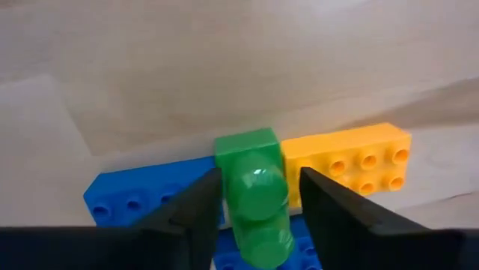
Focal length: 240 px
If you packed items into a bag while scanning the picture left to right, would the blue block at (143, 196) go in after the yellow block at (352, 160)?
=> No
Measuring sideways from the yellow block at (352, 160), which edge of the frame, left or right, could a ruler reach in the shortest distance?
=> Right
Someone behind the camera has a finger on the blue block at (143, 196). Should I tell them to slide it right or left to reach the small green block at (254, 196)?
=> Right
